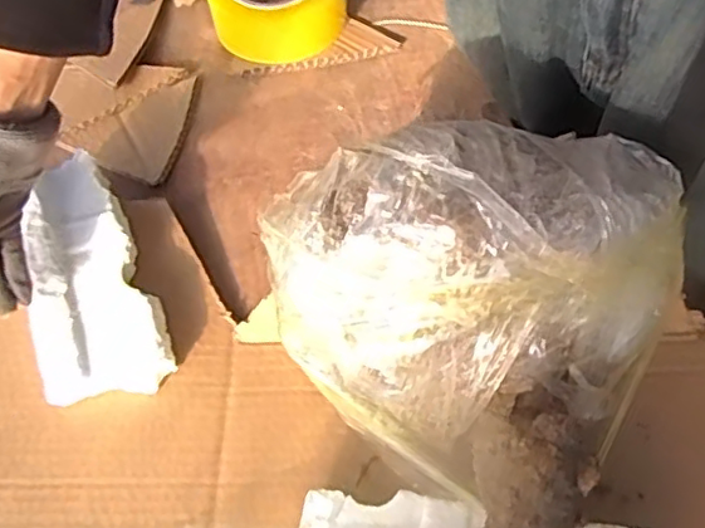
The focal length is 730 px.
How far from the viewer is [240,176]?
60.1 centimetres

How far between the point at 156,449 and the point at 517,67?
0.36m

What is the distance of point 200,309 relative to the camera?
1.726 ft

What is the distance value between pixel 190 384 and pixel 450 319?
21.5 cm

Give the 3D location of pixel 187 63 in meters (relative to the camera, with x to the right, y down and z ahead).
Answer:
(-0.152, -0.187, 0.685)

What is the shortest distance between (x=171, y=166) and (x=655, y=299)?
0.40 m

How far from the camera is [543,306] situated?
36.8 centimetres

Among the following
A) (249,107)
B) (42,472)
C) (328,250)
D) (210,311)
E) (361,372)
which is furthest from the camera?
(249,107)

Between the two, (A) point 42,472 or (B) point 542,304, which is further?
(A) point 42,472

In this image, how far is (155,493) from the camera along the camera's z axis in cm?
46.4

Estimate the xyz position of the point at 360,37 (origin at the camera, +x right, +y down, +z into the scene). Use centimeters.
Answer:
(0.8, -21.5, 68.6)

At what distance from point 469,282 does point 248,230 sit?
0.27 m

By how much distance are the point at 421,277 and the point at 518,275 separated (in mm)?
47

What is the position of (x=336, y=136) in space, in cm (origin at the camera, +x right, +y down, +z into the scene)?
(-1.3, -10.9, 62.1)

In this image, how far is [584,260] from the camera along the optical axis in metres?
0.35

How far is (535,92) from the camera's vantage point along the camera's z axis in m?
0.54

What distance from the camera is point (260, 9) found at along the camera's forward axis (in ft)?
2.18

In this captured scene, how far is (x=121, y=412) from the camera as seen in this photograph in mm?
492

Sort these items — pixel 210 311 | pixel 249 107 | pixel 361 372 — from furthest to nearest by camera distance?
pixel 249 107 > pixel 210 311 > pixel 361 372

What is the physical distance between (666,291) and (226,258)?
1.040ft

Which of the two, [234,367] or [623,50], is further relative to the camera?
[234,367]

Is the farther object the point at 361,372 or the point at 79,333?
the point at 79,333

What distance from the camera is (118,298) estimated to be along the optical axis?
1.639ft
